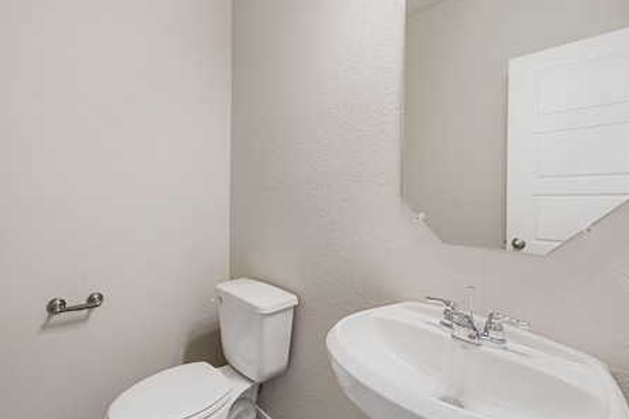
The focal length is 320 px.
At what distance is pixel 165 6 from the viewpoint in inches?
57.6

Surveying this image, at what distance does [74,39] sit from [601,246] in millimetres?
1849

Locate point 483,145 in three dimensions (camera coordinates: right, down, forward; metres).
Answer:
(0.45, -0.18, 0.92)

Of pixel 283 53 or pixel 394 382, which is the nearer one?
pixel 394 382

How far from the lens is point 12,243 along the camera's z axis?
1.11 meters

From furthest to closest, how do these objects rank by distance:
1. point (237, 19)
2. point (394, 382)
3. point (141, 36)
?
point (237, 19) → point (141, 36) → point (394, 382)

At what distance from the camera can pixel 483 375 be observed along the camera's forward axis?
79cm

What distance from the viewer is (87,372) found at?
1310 mm

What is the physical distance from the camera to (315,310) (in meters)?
1.29

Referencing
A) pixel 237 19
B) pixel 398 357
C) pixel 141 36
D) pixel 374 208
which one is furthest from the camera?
pixel 237 19

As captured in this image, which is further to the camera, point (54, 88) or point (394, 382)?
point (54, 88)

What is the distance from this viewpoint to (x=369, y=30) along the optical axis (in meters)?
1.10

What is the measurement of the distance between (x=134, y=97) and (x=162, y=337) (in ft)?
3.82

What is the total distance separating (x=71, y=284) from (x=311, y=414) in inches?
44.7

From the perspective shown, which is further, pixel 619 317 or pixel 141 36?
pixel 141 36

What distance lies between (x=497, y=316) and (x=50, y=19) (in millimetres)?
1838

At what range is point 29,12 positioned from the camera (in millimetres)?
1109

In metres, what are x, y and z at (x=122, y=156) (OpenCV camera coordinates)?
(-0.89, -0.24, 1.36)

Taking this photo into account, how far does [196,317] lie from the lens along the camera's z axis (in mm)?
1644

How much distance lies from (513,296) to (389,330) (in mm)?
312

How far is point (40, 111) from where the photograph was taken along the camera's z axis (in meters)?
1.15

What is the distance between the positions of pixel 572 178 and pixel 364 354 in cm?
62

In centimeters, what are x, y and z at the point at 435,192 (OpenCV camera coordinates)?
(35, -5, 98)
